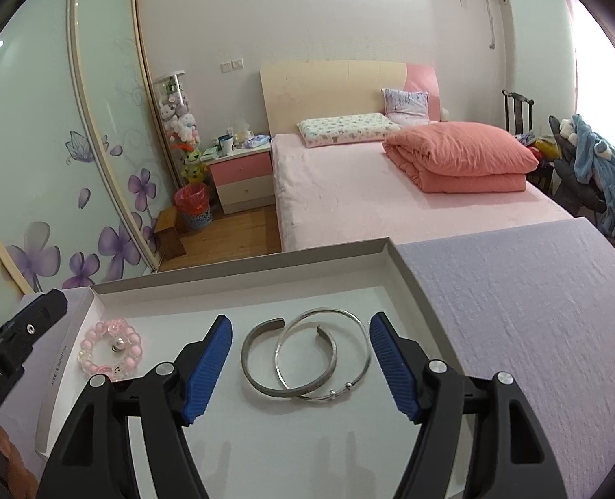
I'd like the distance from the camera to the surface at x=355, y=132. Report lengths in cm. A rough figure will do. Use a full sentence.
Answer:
The z-distance from the camera to the surface at x=355, y=132 is 145 cm.
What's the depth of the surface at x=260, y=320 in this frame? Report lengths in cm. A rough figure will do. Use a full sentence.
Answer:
The distance between the camera and the surface at x=260, y=320 comes out to 20 cm.
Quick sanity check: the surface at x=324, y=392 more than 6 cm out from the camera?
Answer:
Yes.
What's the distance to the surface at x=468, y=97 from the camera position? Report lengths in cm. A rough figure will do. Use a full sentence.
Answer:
Along the camera's viewing axis, the surface at x=468, y=97 is 175 cm out.
